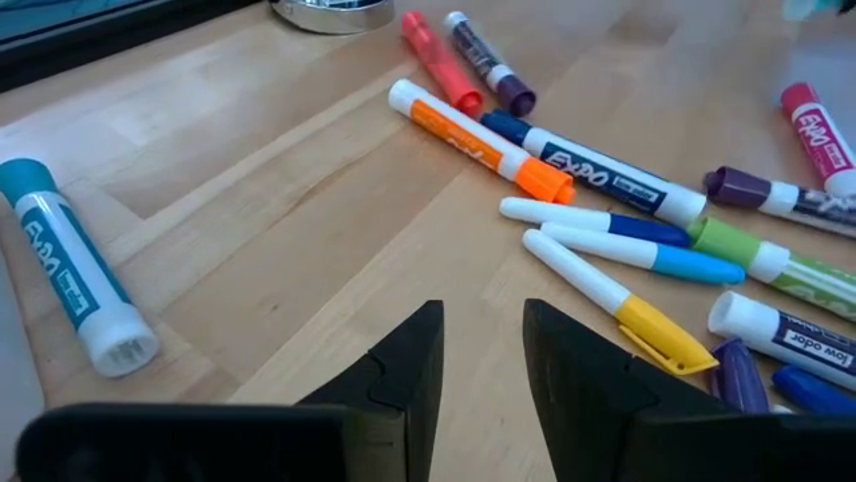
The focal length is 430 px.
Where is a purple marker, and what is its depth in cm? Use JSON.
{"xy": [783, 200], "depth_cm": 22.4}
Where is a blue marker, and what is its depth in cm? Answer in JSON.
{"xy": [524, 209], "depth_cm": 21.4}
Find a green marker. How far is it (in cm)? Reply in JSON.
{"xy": [807, 279], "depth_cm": 19.5}
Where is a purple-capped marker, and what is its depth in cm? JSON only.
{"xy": [736, 379], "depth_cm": 16.1}
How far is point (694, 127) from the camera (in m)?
0.30
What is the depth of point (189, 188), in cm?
21.7
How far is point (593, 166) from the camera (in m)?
0.23
